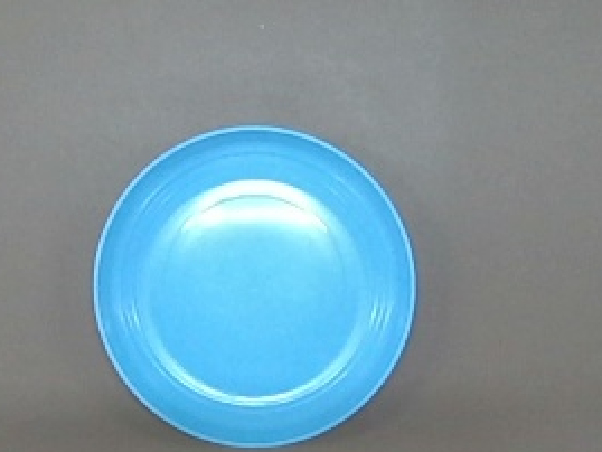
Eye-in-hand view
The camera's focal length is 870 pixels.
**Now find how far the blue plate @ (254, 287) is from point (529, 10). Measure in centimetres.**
Approximately 24.0 cm.

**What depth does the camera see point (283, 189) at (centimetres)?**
Approximately 55.0 cm.

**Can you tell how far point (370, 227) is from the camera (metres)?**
Approximately 0.548 m.

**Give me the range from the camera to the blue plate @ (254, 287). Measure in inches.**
Approximately 21.6 in.

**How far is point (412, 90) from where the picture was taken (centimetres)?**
Approximately 56.3 cm.

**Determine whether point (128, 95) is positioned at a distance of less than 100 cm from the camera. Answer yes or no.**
Yes.

